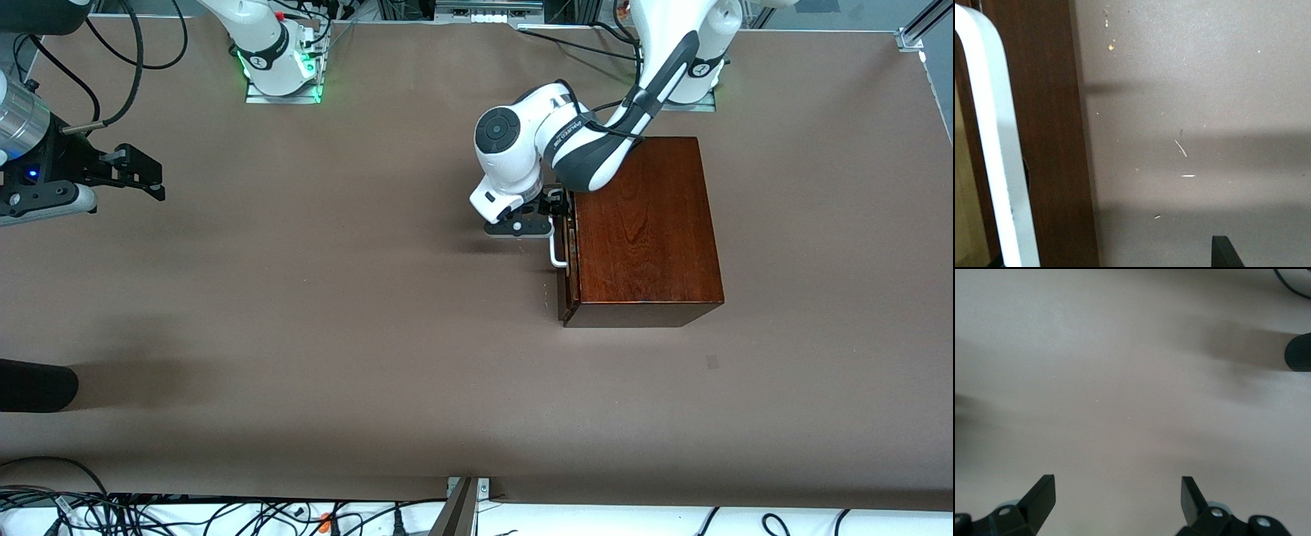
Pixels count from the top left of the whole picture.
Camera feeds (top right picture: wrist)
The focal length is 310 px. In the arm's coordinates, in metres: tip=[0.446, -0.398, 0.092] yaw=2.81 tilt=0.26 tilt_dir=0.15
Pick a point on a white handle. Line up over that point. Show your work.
White handle: pixel (990, 133)
Going straight down, the gripper lands at: (1157, 176)
Offset right in the image ~ -0.032 m
Offset up in the image ~ 0.071 m
Image right, in the arm's axes = (cos(yaw), sin(yaw)) = (cos(2.81), sin(2.81)) = (-0.946, 0.326)
Image up, in the arm's axes = (-sin(yaw), cos(yaw)) = (-0.326, -0.946)
Move = offset right * image right + offset up * image up = -0.032 * (-0.946, 0.326) + 0.071 * (-0.326, -0.946) = (0.007, -0.078) m
Goal = tip + move = (0.446, -0.398) + (0.007, -0.078) = (0.453, -0.476) m
Length of the move = sqrt(0.007**2 + (-0.078)**2) = 0.078 m
Lined up already (within 0.02 m)? 0.078 >= 0.02, so no
